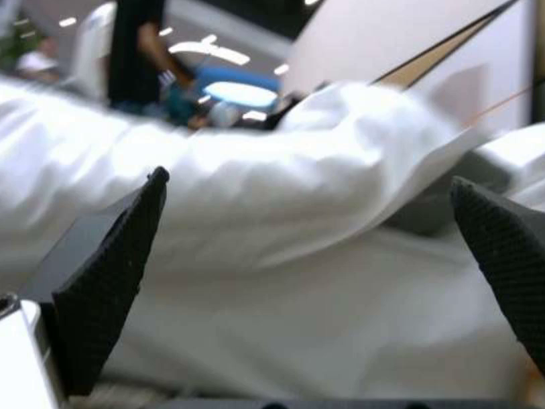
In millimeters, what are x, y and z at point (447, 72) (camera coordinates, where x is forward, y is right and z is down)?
(1021, 570, -322)

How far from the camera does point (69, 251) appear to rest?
84mm

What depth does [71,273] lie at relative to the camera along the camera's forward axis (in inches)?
3.05

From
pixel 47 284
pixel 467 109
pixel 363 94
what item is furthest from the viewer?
pixel 467 109

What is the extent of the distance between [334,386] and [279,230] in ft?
0.56

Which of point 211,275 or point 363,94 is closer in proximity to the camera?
point 211,275

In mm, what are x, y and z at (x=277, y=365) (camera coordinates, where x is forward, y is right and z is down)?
(404, 7, 149)

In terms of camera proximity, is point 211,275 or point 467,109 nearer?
point 211,275

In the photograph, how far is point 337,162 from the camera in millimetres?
415

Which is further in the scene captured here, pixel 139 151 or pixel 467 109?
pixel 467 109

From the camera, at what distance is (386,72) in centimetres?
153.4

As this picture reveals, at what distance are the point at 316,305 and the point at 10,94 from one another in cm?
41.9

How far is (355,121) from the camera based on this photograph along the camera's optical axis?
495mm

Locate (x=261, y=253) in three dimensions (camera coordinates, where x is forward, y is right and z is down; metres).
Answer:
(0.385, -0.013, 0.043)

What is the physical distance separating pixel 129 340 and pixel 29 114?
0.23 meters

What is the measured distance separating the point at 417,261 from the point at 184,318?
0.33m

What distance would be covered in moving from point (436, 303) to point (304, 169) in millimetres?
246

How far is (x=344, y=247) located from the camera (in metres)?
0.43

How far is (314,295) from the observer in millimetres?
414

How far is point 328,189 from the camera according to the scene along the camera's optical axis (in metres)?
0.40

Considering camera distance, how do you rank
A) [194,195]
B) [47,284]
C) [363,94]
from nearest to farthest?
[47,284]
[194,195]
[363,94]

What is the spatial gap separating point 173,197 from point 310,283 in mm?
184

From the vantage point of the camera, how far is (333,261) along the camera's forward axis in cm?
42.3
